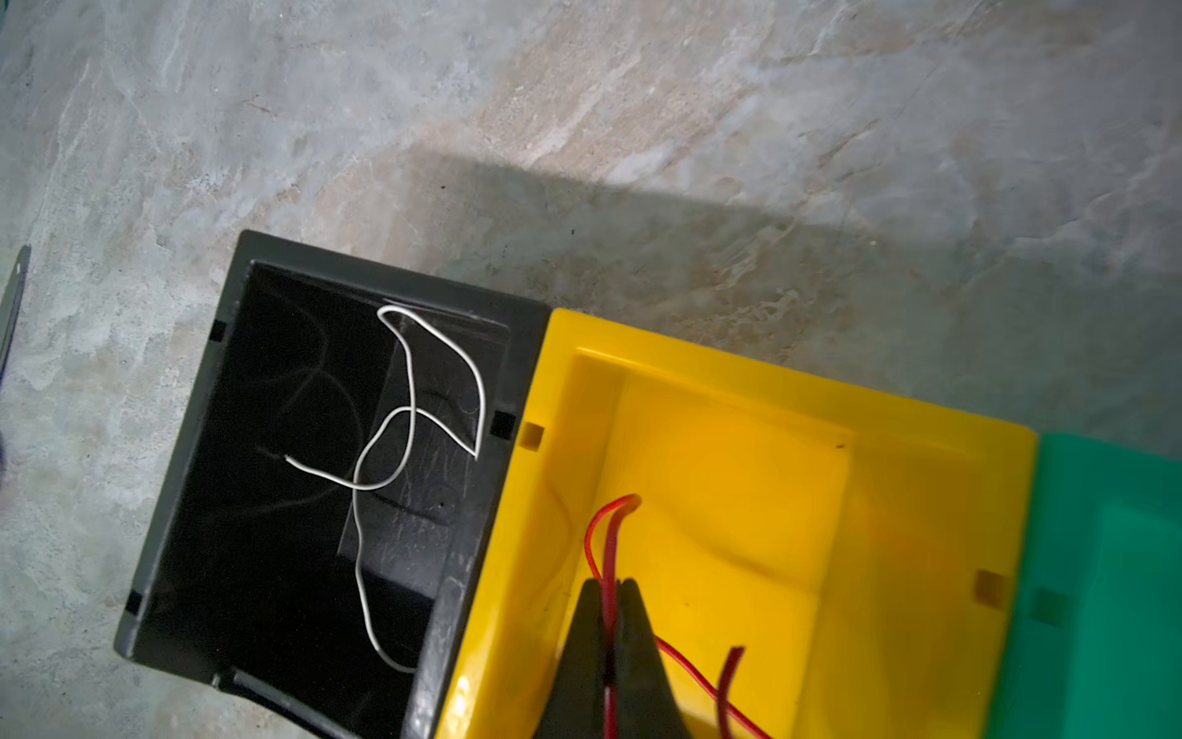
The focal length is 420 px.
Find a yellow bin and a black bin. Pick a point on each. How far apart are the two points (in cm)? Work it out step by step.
Yellow bin: at (822, 534), depth ≈ 16.4 cm
Black bin: at (244, 609), depth ≈ 16.9 cm
Gap in the image plane ≈ 23.6 cm
Depth gap = 16.9 − 16.4 = 0.5 cm
Straight-line distance = √(gap in the image plane² + depth gap²) = √(23.6² + 0.5²) = 23.6 cm
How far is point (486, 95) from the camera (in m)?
0.224
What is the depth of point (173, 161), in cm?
26.9
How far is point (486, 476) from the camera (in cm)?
11.7
